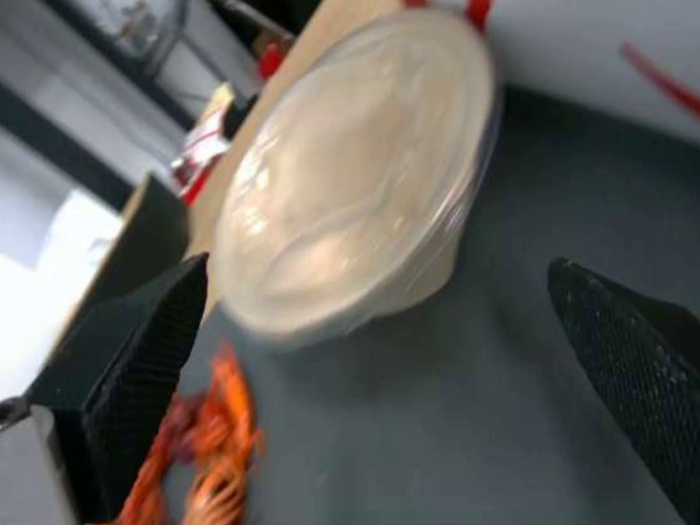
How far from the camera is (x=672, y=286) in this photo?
141 millimetres

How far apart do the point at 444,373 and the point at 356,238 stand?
6.5 cm

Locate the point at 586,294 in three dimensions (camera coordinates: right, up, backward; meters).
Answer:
(0.060, -0.006, -0.103)

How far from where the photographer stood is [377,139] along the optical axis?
204 mm

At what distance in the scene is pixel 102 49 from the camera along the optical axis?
1.01m

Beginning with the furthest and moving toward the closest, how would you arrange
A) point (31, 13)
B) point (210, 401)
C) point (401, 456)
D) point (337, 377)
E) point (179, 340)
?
point (31, 13) > point (210, 401) > point (337, 377) > point (401, 456) > point (179, 340)

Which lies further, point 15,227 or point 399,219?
point 15,227

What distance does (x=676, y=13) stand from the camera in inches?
4.14

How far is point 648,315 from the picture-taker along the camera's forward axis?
0.09m

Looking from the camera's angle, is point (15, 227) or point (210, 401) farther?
point (15, 227)

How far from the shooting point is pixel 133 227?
0.51m

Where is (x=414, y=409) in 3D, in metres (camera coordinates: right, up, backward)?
(0.031, -0.053, -0.198)

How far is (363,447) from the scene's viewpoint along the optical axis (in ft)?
0.69

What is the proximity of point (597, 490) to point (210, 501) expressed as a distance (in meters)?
0.20

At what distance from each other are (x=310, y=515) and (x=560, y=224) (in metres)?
0.17

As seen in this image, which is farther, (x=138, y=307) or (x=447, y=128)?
(x=447, y=128)

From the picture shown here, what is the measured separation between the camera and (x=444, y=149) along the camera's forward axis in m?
0.16

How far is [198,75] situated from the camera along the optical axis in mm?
1498

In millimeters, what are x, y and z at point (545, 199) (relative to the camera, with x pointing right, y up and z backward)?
(91, 22, -189)

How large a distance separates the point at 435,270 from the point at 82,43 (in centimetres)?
113.0

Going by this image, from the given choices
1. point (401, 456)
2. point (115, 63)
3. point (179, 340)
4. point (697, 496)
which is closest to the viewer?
point (697, 496)

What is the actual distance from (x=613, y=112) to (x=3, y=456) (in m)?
0.20

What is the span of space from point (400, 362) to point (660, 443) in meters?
0.14
